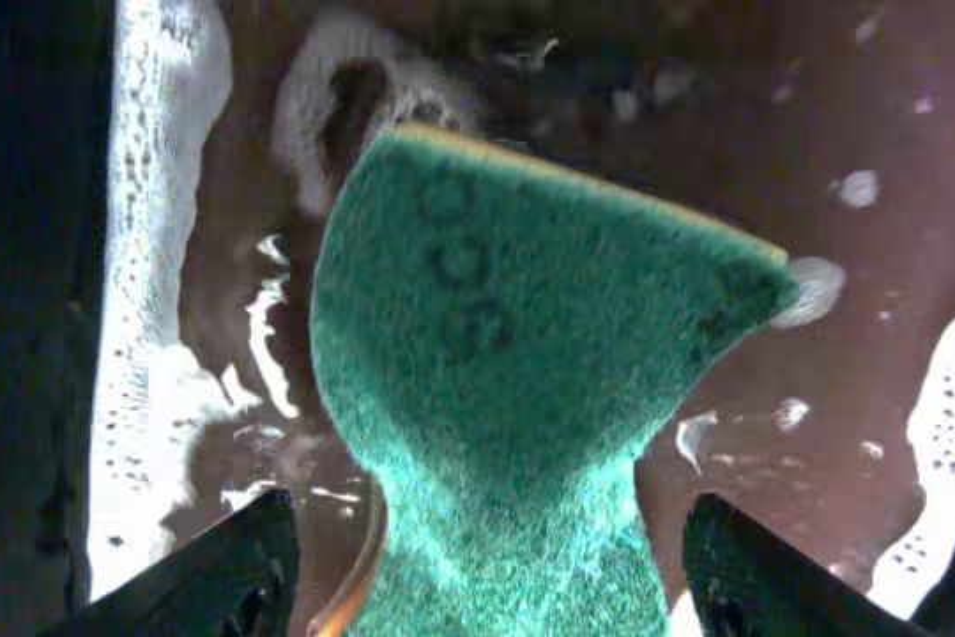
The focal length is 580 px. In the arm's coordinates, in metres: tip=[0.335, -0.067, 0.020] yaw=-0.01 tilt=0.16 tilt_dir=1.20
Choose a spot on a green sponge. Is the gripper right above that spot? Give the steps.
Green sponge: pixel (536, 299)
Going straight down, the gripper lands at: (487, 522)
Offset right in the image ~ 0.007 m
Offset up in the image ~ 0.040 m
Image right, in the arm's axes = (cos(yaw), sin(yaw)) = (cos(-0.01), sin(-0.01)) = (1.000, -0.010)
Image up, in the arm's axes = (-sin(yaw), cos(yaw)) = (0.010, 1.000)
Move = offset right * image right + offset up * image up = 0.007 * (1.000, -0.010) + 0.040 * (0.010, 1.000) = (0.007, 0.040) m
Goal = tip + move = (0.335, -0.067) + (0.007, 0.040) = (0.342, -0.027) m
Distance to move = sqrt(0.007**2 + 0.040**2) = 0.041 m
Lined up (within 0.02 m)? 0.041 >= 0.02, so no
